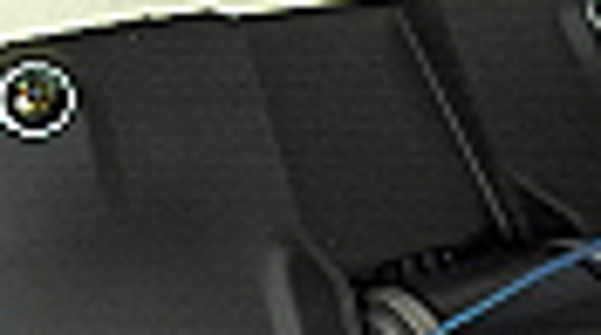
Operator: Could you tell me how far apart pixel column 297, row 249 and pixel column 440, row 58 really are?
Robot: 23.8 centimeters
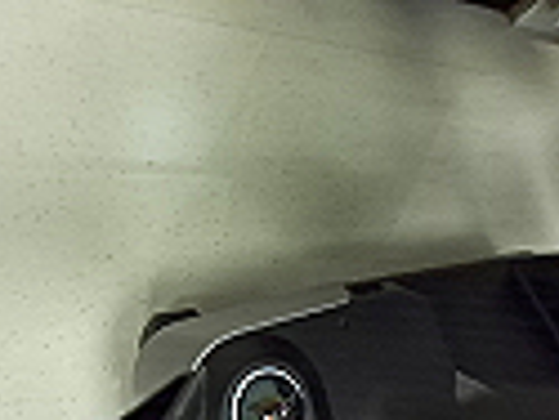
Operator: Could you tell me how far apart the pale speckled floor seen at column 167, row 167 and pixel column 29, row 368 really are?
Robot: 32.0 centimeters
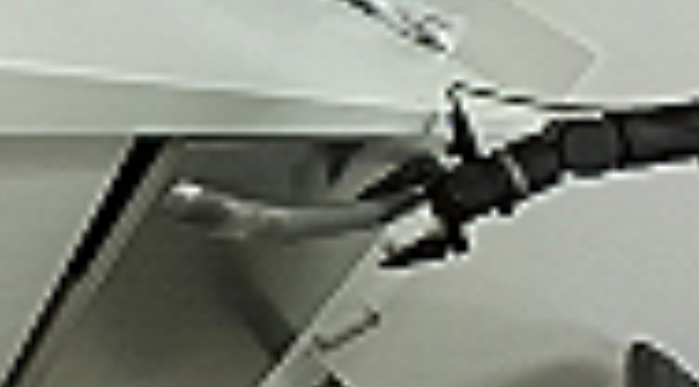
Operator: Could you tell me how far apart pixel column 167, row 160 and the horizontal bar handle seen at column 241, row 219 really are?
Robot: 9.2 centimeters
